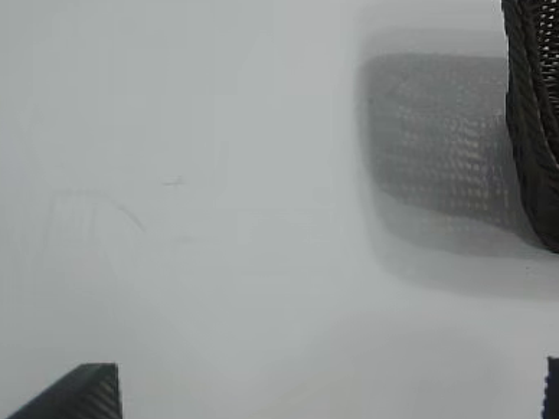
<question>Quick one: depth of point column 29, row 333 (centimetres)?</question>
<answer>39.6 centimetres</answer>
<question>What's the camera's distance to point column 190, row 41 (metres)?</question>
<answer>0.552 metres</answer>
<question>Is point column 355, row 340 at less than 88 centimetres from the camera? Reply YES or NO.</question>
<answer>YES</answer>
